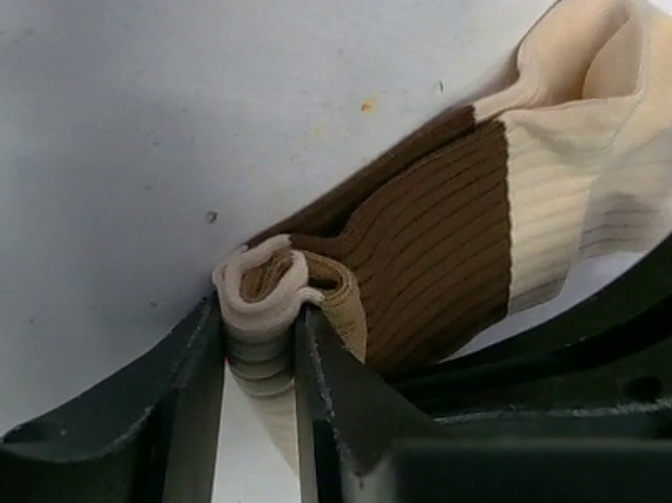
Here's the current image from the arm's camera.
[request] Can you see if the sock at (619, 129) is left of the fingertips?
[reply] No
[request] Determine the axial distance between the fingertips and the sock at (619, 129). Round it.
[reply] 2in
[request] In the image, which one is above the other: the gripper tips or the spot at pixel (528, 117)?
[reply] The spot at pixel (528, 117)
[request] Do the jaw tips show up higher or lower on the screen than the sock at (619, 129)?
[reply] Lower
